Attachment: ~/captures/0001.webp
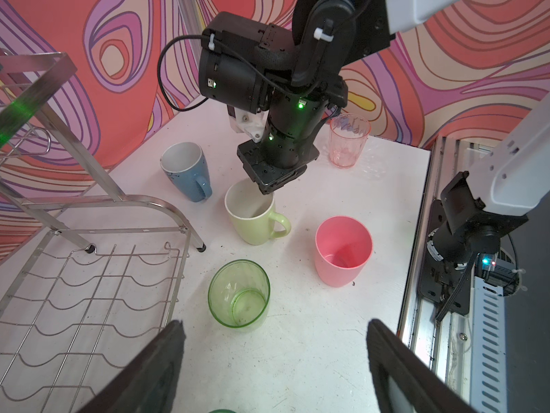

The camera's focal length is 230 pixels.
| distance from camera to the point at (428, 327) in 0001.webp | 35.1 centimetres |
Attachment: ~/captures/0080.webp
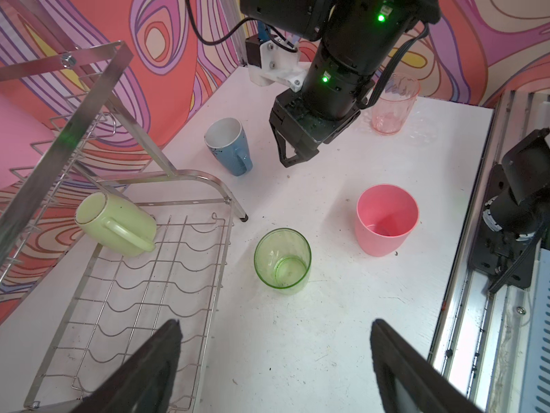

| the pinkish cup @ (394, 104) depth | 42.9 centimetres |
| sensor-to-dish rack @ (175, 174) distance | 36.4 centimetres |
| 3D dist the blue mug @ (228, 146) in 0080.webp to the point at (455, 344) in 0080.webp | 45.8 centimetres |
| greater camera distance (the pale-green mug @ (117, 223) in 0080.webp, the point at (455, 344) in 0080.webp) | the pale-green mug @ (117, 223) in 0080.webp |
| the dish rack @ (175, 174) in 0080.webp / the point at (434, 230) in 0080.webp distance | 43.5 centimetres |
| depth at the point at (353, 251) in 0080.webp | 40.1 centimetres |
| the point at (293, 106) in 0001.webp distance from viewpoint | 22.3 centimetres |
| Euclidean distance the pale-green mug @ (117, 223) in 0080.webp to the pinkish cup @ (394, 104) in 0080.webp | 51.9 centimetres |
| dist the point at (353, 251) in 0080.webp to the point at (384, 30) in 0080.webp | 30.9 centimetres |
